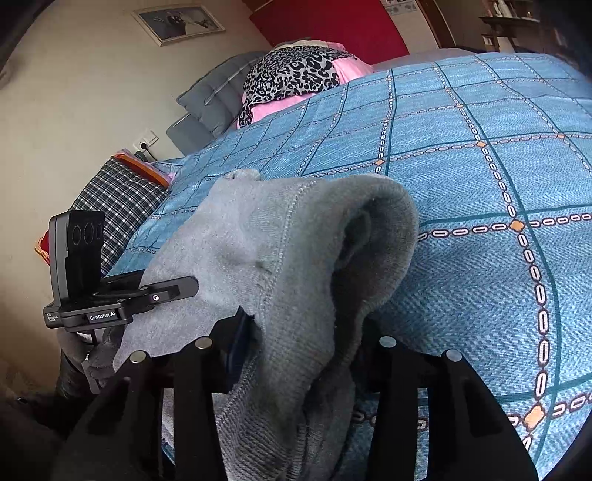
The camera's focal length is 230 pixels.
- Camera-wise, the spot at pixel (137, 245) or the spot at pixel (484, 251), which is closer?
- the spot at pixel (484, 251)
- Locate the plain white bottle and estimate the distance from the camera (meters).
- not visible
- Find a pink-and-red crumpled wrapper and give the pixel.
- not visible
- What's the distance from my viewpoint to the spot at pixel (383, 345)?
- 0.073 m
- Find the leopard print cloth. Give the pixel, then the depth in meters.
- (292, 77), 0.864 m
